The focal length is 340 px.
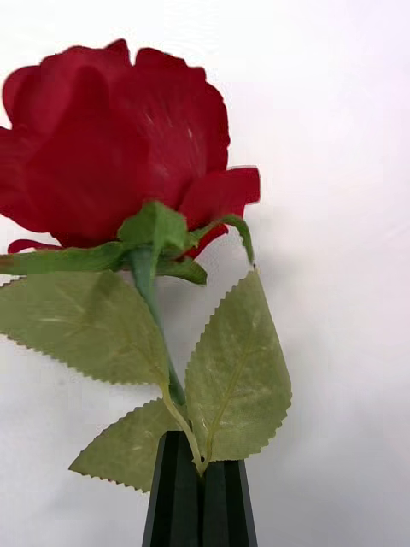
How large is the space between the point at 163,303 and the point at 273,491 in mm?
91

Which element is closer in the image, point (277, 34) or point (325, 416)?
point (325, 416)

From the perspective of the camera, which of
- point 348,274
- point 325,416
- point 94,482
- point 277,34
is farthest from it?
point 277,34

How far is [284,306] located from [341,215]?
0.211 ft

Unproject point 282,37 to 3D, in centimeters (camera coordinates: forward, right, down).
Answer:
(22.5, 5.4, -16.1)

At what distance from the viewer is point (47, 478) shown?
0.417 feet

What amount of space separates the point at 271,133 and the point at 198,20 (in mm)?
97

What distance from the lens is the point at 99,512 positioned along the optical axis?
0.126m

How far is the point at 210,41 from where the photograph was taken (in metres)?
0.214

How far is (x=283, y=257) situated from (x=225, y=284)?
3.4 centimetres

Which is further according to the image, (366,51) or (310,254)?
(366,51)

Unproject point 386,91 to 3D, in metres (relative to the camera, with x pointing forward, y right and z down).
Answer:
(0.222, 0.123, -0.123)

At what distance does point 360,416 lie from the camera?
0.151 meters

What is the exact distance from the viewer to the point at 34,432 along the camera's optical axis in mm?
132

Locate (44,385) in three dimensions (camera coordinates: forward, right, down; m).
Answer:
(0.137, -0.065, 0.046)

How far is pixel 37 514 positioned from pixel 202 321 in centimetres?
9.7

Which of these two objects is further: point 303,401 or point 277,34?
point 277,34

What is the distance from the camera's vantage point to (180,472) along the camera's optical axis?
3.27 inches

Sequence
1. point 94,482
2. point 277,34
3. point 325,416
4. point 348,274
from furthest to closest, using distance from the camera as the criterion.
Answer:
point 277,34 → point 348,274 → point 325,416 → point 94,482

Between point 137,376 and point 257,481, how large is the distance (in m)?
0.067

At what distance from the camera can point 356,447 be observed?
0.146 meters

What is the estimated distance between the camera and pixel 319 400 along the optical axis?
0.151 m

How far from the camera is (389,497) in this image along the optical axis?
14.2 centimetres
